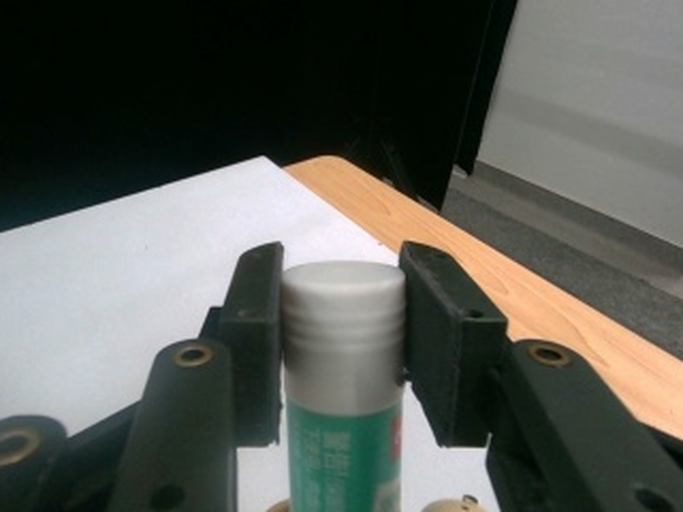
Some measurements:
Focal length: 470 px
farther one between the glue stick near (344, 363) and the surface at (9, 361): The surface at (9, 361)
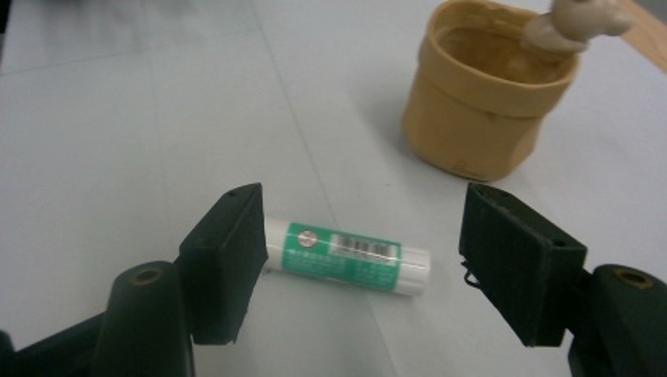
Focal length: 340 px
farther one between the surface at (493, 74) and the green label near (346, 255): The surface at (493, 74)
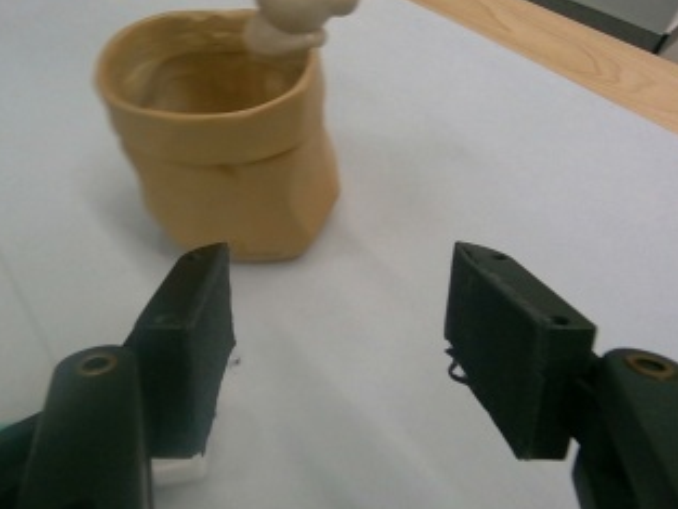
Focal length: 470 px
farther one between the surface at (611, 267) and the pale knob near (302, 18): The surface at (611, 267)
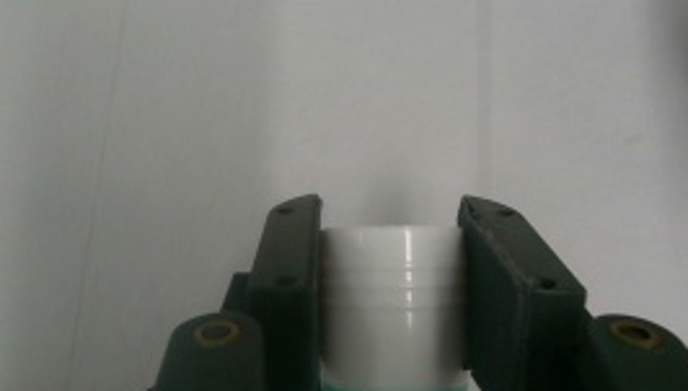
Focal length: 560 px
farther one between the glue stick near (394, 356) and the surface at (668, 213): The surface at (668, 213)
